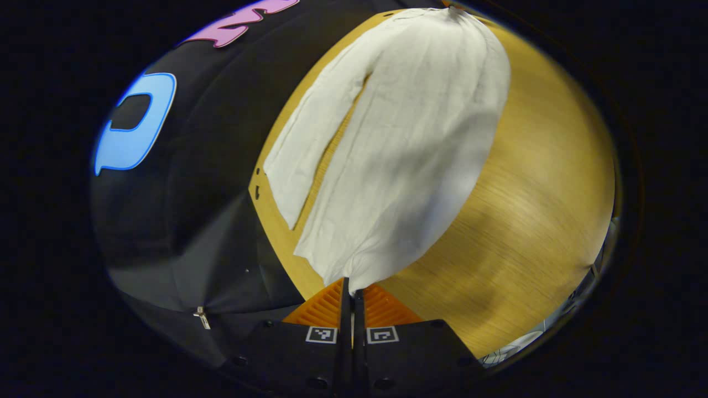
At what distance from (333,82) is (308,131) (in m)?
0.141

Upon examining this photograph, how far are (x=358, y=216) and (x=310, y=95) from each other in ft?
1.188

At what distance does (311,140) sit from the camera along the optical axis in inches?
11.76

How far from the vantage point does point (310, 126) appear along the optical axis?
0.313 m

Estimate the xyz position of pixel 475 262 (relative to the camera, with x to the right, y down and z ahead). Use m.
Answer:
(0.107, 0.059, 0.119)

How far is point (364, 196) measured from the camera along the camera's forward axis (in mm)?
206

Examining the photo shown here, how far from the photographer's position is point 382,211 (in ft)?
0.602

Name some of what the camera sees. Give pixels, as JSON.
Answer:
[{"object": "black cloth wall", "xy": [183, 210]}, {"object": "wooden table", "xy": [525, 210]}]

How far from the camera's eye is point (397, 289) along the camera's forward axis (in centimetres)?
16.2

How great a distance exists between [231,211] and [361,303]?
23.75 inches

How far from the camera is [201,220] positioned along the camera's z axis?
0.422 metres

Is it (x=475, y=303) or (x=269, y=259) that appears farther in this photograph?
(x=269, y=259)

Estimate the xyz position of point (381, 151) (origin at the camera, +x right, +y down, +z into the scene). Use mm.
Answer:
(33, -69, 200)

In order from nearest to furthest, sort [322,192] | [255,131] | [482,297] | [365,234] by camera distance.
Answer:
[482,297] → [365,234] → [322,192] → [255,131]

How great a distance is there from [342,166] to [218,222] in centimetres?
52.4

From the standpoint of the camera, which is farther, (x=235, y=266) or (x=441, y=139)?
(x=235, y=266)

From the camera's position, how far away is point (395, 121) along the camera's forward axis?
191mm

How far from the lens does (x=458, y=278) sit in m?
0.126
